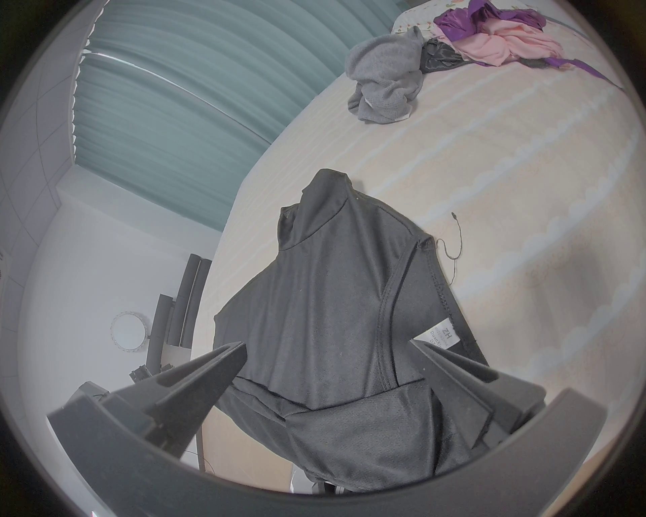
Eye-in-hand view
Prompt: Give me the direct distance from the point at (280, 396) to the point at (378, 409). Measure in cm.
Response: 15

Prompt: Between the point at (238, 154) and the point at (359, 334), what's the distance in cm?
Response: 187

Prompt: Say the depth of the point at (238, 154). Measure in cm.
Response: 143

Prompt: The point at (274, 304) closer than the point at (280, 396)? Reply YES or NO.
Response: NO

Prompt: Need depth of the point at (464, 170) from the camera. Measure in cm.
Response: 14

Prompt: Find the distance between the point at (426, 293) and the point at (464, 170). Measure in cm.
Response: 13

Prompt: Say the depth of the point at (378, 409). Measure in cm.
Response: 11

